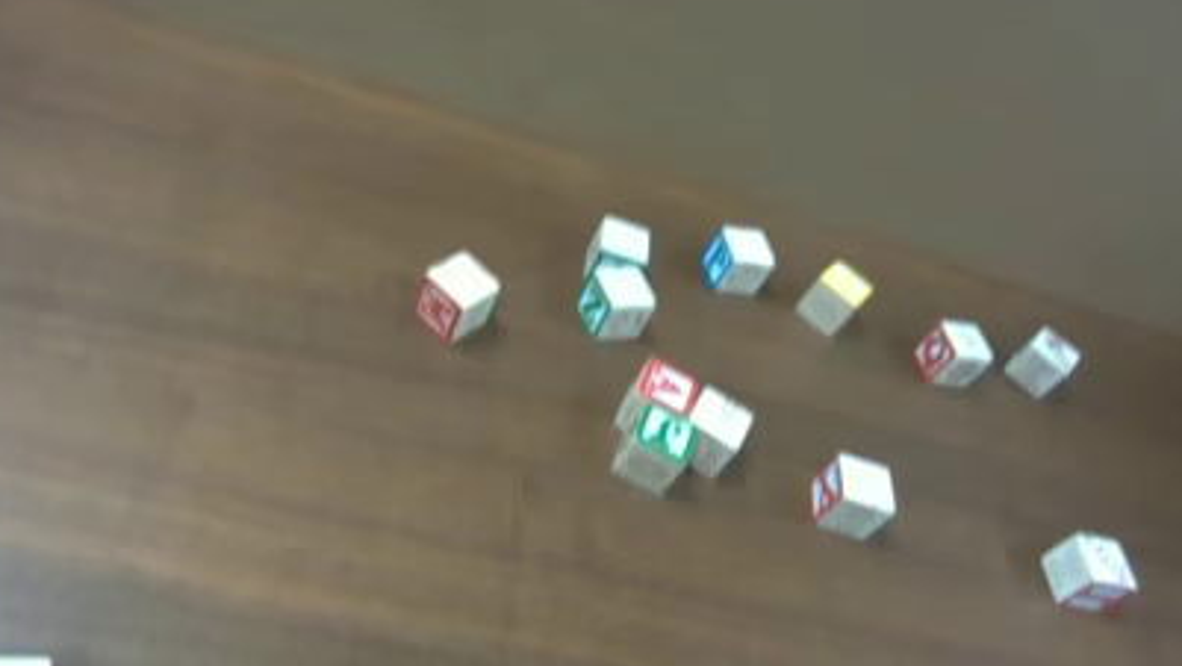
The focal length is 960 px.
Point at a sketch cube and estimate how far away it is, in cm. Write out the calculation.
Pixel: (953, 349)
Edge pixels: (929, 380), (981, 328)
Size in pixels = √((981 - 929)² + (380 - 328)²) = 74 px
Real size ≈ 4.6 cm
Depth = focal length · real size / size in pixels = 960 · 4.6 / 74 = 59.7 cm
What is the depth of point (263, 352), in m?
0.48
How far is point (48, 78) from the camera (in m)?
0.55
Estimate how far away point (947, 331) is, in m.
0.61
